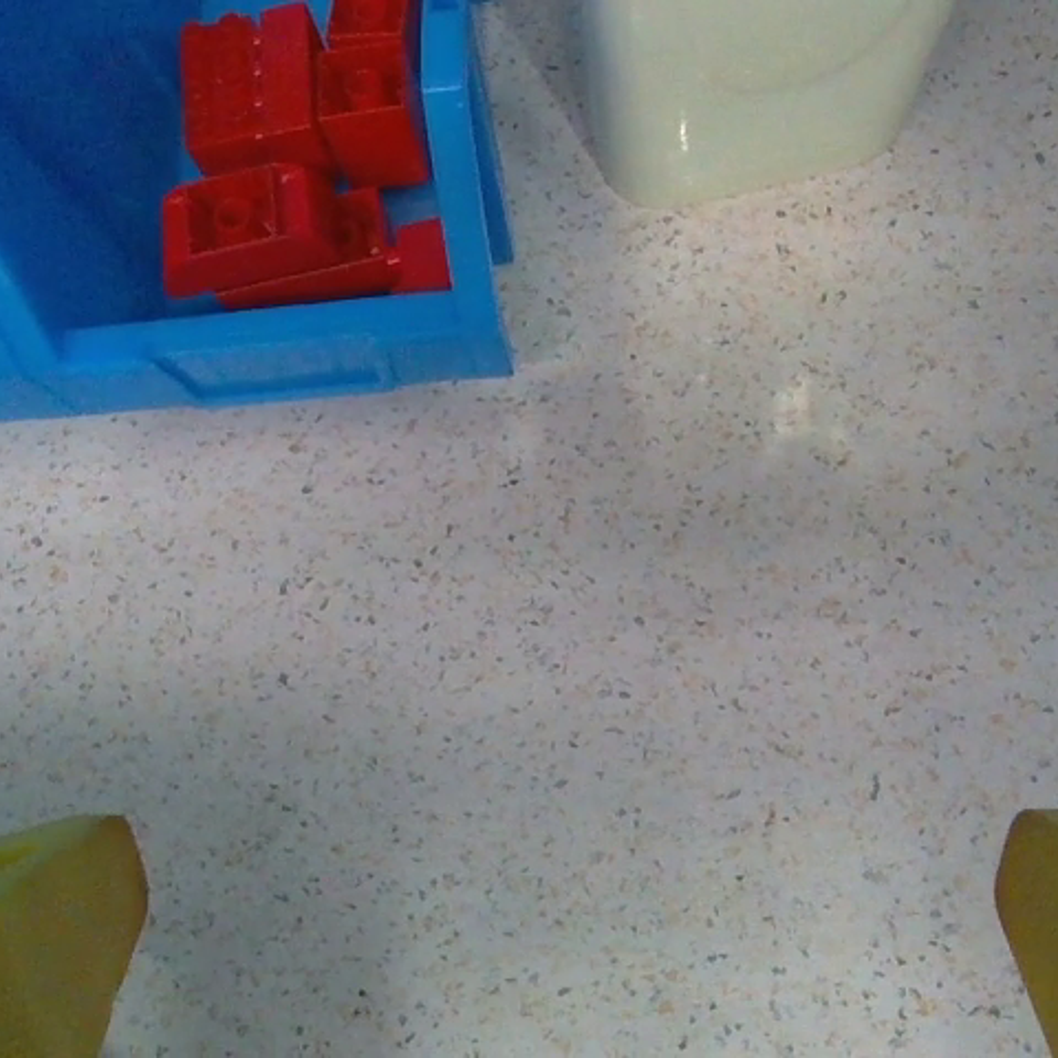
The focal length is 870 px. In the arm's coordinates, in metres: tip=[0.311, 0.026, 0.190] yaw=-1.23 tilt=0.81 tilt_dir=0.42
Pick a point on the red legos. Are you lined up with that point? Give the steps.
Red legos: at (289, 155)
Spot straight below the gripper: (618, 852)
Error right in the image ≈ -0.116 m
Error up in the image ≈ 0.248 m
Image right, in the arm's axes = (cos(yaw), sin(yaw)) = (cos(-1.23), sin(-1.23)) = (0.334, -0.942)
Image up, in the arm's axes = (-sin(yaw), cos(yaw)) = (0.942, 0.334)
Move = error right * image right + error up * image up = -0.116 * (0.334, -0.942) + 0.248 * (0.942, 0.334) = (0.195, 0.192) m
New position = tip + move = (0.311, 0.026) + (0.195, 0.192) = (0.506, 0.218) m
Length of the move = sqrt(0.195^2 + 0.192^2) = 0.274 m
Lined up (within 0.02 m)? 0.274 >= 0.02, so no
